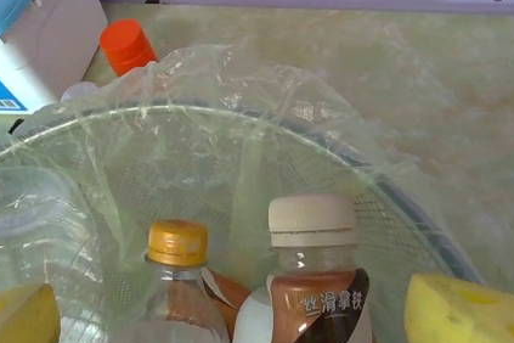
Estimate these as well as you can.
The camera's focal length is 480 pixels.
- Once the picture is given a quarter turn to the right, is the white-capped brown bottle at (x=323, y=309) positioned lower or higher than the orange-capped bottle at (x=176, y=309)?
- Lower
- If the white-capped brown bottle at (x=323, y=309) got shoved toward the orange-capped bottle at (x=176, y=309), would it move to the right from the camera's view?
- No
